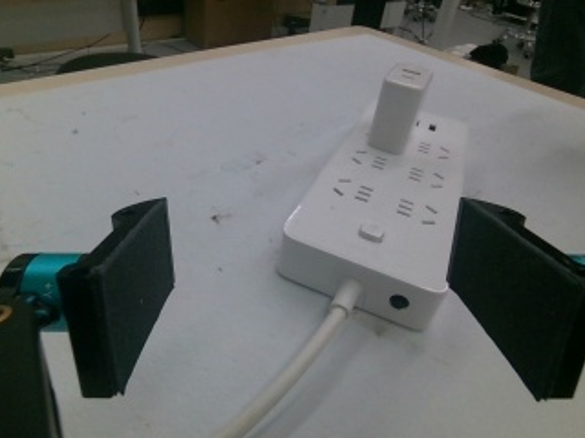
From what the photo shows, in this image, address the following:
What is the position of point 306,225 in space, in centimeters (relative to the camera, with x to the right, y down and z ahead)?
(0.7, 0.3, 21.0)

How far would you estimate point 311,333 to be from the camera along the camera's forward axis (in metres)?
0.194

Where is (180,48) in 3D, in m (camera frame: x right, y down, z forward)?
(-0.719, -1.091, 2.496)

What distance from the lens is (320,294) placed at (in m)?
0.214

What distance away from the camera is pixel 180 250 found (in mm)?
225

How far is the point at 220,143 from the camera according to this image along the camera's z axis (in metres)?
0.324

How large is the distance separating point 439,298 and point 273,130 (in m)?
0.219

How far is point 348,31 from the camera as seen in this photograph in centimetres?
66.8

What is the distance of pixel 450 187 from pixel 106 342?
9.42 inches

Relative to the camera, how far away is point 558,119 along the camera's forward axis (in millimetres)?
467

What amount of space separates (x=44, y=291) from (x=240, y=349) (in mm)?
121

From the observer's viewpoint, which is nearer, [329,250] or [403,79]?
[329,250]

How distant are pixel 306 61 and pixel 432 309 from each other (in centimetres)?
41.2

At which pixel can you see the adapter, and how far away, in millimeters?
[403, 106], 264 millimeters

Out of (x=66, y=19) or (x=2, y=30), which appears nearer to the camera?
(x=2, y=30)

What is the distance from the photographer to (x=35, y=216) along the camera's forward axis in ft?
0.757

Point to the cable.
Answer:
[300,364]

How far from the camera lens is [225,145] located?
0.323m
